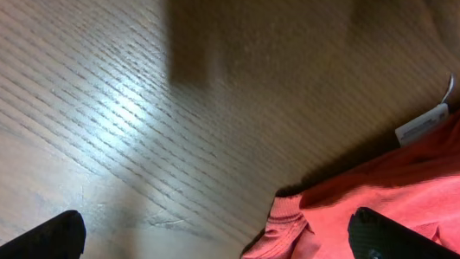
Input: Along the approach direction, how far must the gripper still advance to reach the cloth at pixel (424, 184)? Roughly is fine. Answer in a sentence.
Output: Measured along the approach axis, the fingertips are short of the cloth at pixel (424, 184) by 5 cm.
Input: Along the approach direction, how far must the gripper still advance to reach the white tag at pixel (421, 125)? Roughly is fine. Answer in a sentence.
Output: Measured along the approach axis, the fingertips are short of the white tag at pixel (421, 125) by 8 cm.
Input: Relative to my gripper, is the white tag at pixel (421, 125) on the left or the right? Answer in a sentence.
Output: The white tag at pixel (421, 125) is positioned to the gripper's right.
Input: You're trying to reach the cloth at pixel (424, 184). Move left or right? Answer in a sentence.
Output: The lateral correction needed for the cloth at pixel (424, 184) is to the right.
